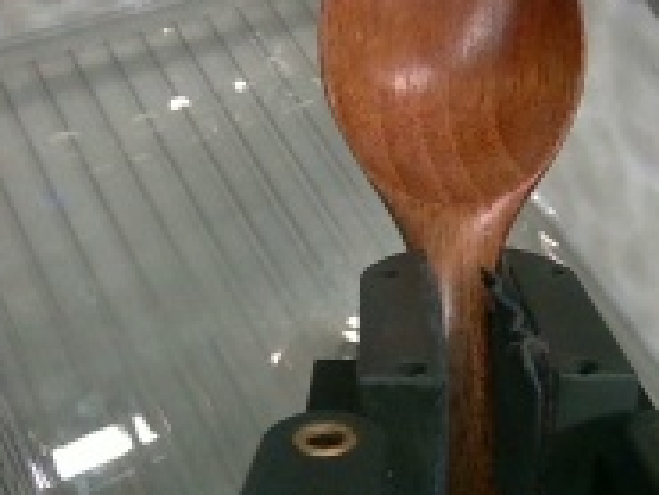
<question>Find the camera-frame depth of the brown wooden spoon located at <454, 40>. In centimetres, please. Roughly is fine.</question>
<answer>12 centimetres</answer>
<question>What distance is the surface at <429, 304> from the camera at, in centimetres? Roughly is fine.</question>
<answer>9 centimetres</answer>
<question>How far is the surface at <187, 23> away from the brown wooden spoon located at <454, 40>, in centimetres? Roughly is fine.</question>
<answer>14 centimetres</answer>
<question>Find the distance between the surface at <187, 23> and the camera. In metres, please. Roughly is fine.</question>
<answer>0.24 metres</answer>
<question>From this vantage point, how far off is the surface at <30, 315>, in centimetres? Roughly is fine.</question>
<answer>19 centimetres</answer>
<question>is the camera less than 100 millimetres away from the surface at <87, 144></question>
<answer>nope</answer>
